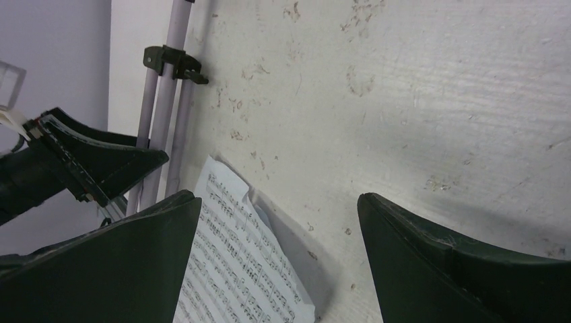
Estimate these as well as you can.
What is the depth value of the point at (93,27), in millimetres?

604

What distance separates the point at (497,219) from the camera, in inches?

6.1

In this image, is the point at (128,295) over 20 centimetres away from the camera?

no

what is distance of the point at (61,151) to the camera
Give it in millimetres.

280

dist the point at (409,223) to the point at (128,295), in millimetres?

90

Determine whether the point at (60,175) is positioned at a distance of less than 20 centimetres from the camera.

no

